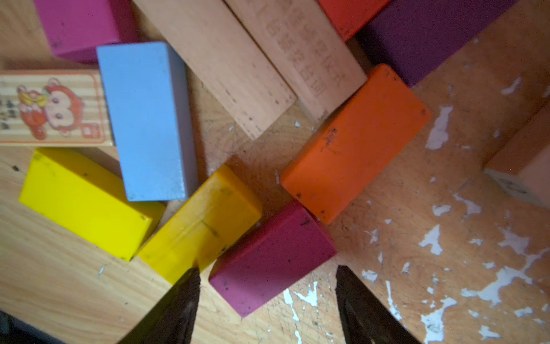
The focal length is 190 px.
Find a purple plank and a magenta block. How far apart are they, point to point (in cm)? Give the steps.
Purple plank: pixel (417, 31), depth ~ 7.1 cm
Magenta block: pixel (291, 245), depth ~ 8.8 cm
Offset in the image plane ~ 9.1 cm
Depth offset = 8.8 - 7.1 = 1.7 cm
Total distance = sqrt(offset in the image plane**2 + depth offset**2) = sqrt(9.1**2 + 1.7**2) = 9.3 cm
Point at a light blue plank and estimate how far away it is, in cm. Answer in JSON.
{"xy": [144, 68], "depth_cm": 7.5}
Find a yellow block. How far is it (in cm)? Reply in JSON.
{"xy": [71, 190], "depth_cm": 8.8}
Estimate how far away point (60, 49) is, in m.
0.075
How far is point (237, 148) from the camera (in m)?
0.096
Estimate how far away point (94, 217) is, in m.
0.091
